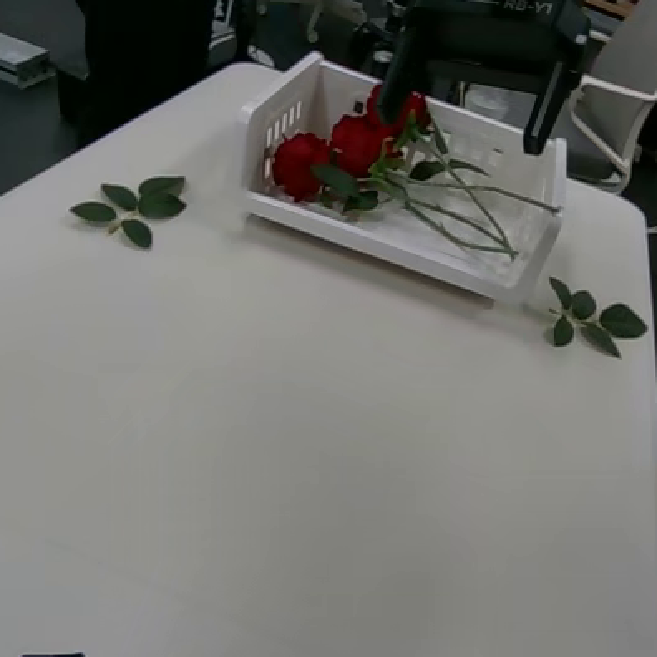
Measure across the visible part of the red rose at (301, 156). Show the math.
True span ≈ 7.5 cm
Endpoints: (290, 195), (309, 133)
Span in the image = √((309 − 290)² + (195 − 133)²) = 65 px
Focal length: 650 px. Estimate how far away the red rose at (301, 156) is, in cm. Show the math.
Depth = focal length × true span / span in the image = 650 × 7.5 / 65 = 75.0 cm
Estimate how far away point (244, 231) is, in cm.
74.1
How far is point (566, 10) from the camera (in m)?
0.388
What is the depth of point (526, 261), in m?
0.707
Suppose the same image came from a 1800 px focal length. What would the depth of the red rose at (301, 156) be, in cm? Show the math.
Depth = focal length × true span / span in the image = 1800 × 7.5 / 65 = 207.7 cm
